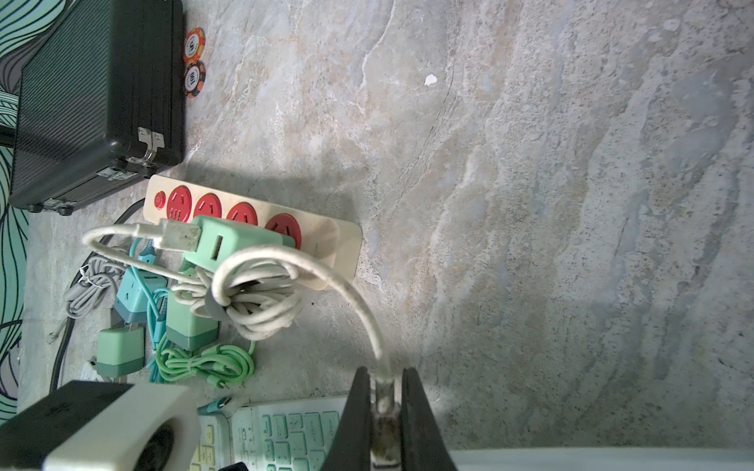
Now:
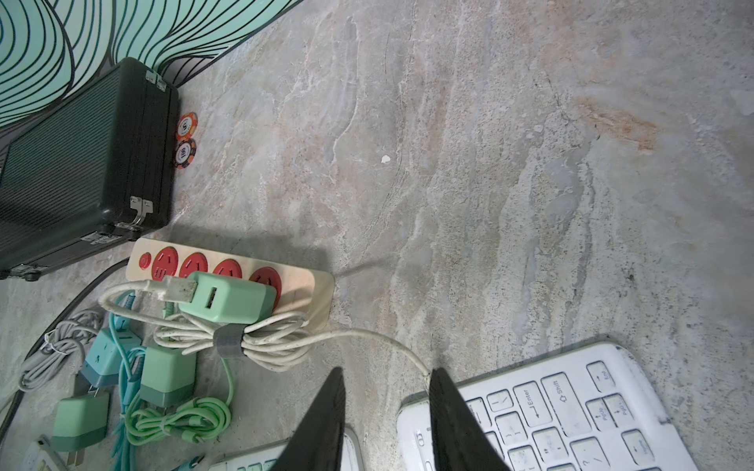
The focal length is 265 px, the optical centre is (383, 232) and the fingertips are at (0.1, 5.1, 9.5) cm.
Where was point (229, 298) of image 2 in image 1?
[237, 249]
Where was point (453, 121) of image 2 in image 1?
[532, 21]
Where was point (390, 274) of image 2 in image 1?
[430, 230]
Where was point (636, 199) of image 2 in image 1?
out of view
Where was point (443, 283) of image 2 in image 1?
[500, 246]
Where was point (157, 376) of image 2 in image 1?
[180, 320]
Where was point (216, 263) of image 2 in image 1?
[229, 207]
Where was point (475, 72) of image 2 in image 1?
out of view
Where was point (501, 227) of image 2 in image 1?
[591, 175]
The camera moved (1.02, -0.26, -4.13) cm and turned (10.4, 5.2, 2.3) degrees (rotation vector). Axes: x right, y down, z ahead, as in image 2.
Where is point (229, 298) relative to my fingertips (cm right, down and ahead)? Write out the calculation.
In image 1: (237, 249)
Lens distortion: small
Corrected for the turn = (237, 249) rotated by (-10.4, -5.2, -2.3) degrees = (200, 308)
Disparity in x = 200 - 229 = -29 px
Pixels from centre = 200 - 383 = -183 px
Depth = (focal length * move right - pixels from centre * move ahead) / disparity = (265 * 1.02 - (-183) * (-4.13)) / (-29) = (270.3 - 755.79) / (-29) = -485.49 / (-29) = 16.7 cm
Right of the camera ≈ -9.7 cm
Down from the camera ≈ 3.9 cm
Offset = (right, down, depth) - fingertips = (-9.7, 3.9, 16.7) - (0.1, 5.1, 9.5) = (-9.8, -1.2, 7.2) cm
Would the fingertips close on that exact spot? no
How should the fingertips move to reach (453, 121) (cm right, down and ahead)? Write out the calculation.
In image 1: (532, 21)
Lens distortion: small
Corrected for the turn = (532, 21) rotated by (-10.4, -5.2, -2.3) degrees = (481, 92)
Disparity in y = 92 - 121 = -29 px
Pixels from centre = 92 - 232 = -140 px
Depth = (focal length * move down - pixels from centre * move ahead) / disparity = (265 * (-0.26) - (-140) * (-4.13)) / (-29) = (-68.9 - 578.2) / (-29) = -647.1 / (-29) = 22.3 cm
Right of the camera ≈ 5.9 cm
Down from the camera ≈ -8.7 cm
Offset = (right, down, depth) - fingertips = (5.9, -8.7, 22.3) - (0.1, 5.1, 9.5) = (5.8, -13.8, 12.8) cm
Would the fingertips close on that exact spot? no
